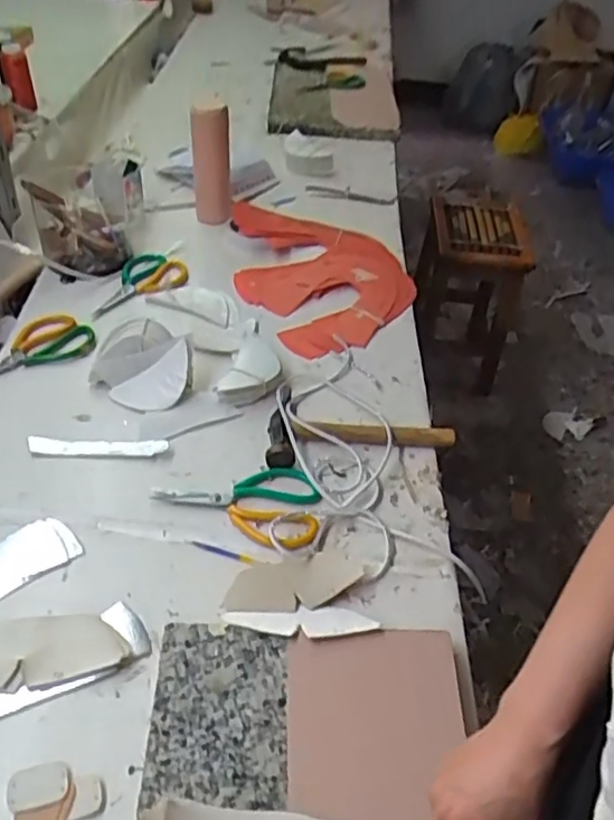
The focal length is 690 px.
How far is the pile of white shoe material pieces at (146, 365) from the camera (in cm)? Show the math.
Endpoints: (89, 375), (192, 374)
True span ≈ 13.7 cm
Span in the image = √((192 - 89)² + (375 - 374)²) = 103 px
Depth = focal length · true span / span in the image = 690 · 13.7 / 103 = 91.8 cm
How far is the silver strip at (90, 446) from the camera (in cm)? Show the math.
Endpoints: (28, 445), (167, 451)
True span ≈ 17.1 cm
Span in the image = √((167 - 28)² + (451 - 445)²) = 139 px
Depth = focal length · true span / span in the image = 690 · 17.1 / 139 = 84.9 cm
